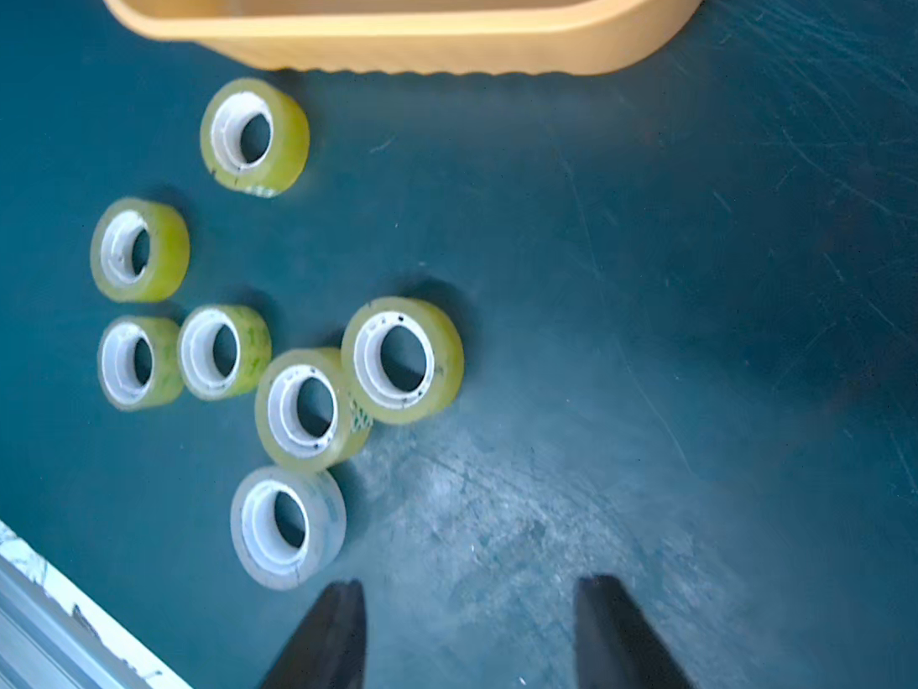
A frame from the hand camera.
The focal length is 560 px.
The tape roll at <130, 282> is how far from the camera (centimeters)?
I'd say 28.2 centimeters.

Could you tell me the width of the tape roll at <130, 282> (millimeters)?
Approximately 51 millimeters.

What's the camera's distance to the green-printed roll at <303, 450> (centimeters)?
About 23.7 centimeters from the camera.

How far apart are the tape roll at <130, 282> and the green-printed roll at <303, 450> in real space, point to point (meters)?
Around 0.128 meters.

